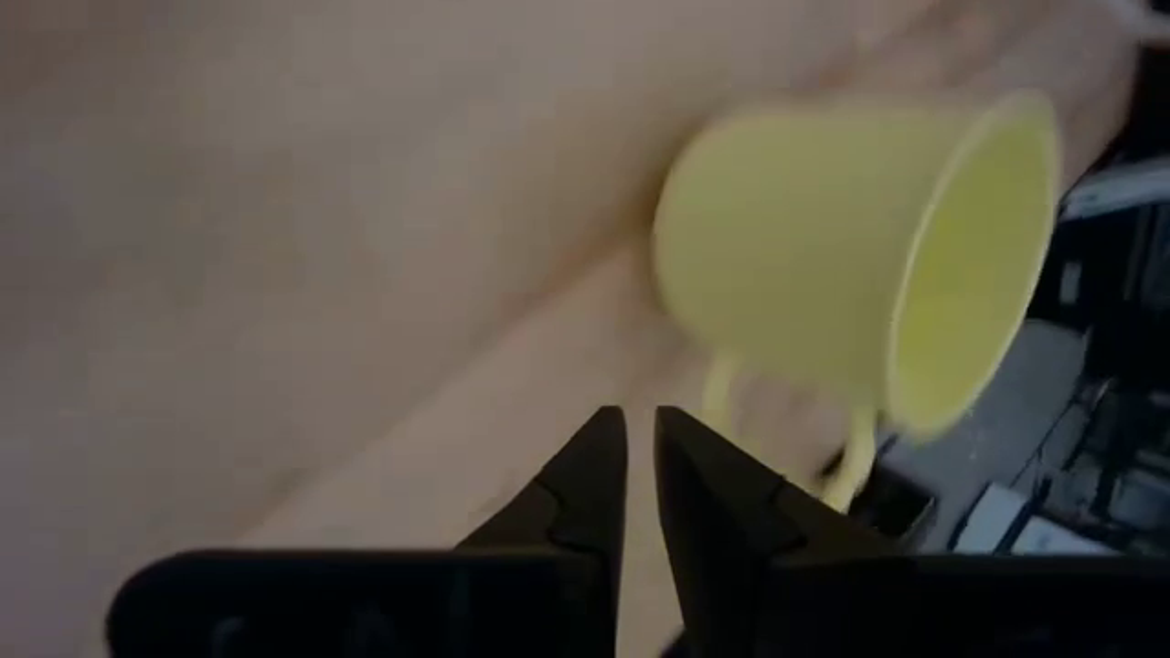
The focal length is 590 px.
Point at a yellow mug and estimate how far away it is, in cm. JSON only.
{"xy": [854, 218], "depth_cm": 14.4}
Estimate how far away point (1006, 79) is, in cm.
33.0
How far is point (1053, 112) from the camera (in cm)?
38.3
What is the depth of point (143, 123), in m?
0.115
